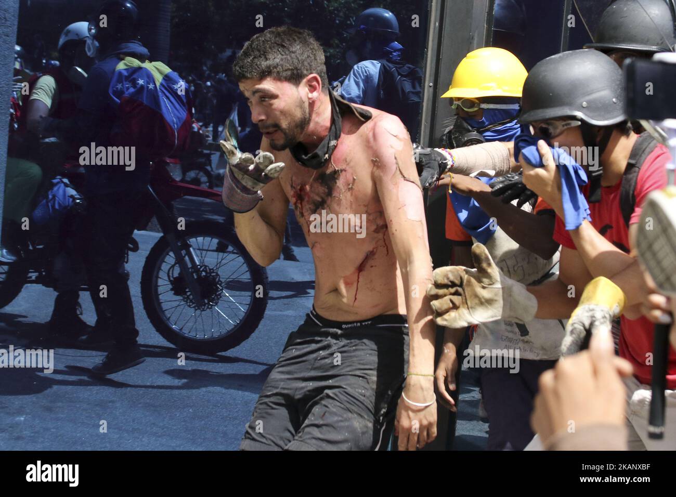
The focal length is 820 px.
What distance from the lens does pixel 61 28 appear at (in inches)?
147

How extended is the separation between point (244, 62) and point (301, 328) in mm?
968

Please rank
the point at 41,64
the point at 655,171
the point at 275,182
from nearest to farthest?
the point at 655,171
the point at 275,182
the point at 41,64

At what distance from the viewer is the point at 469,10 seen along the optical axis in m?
3.68

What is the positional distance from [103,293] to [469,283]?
2.07m

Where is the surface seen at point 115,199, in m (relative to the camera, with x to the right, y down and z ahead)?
(-1.05, -0.23, 3.88)

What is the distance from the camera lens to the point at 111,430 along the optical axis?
3.84 metres

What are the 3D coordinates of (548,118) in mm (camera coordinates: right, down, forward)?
(673, -417, 2627)

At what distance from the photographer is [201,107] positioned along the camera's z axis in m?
3.90

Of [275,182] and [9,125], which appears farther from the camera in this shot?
[9,125]

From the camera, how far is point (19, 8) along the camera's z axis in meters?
3.78

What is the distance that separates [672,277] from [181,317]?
287 cm

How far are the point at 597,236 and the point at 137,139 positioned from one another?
2263mm

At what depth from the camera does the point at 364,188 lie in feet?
9.30

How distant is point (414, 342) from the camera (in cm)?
263

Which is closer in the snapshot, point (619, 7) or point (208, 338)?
point (619, 7)

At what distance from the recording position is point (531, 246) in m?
2.98

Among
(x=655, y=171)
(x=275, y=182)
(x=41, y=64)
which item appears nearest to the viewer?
(x=655, y=171)

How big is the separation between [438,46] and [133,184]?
5.12 ft

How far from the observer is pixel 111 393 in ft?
12.8

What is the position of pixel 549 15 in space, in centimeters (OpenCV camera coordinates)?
(118, -130, 456)

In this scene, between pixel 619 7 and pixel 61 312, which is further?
pixel 61 312
